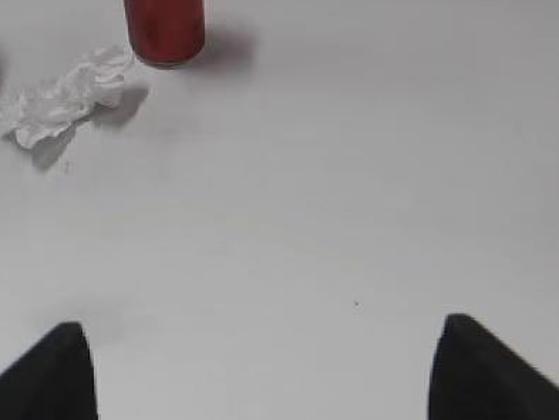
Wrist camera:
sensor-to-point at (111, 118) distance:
18.4 inches.
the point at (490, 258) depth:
16.1 inches.
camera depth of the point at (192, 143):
18.0 inches.
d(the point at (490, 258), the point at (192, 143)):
7.9 inches.
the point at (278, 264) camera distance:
15.7 inches.
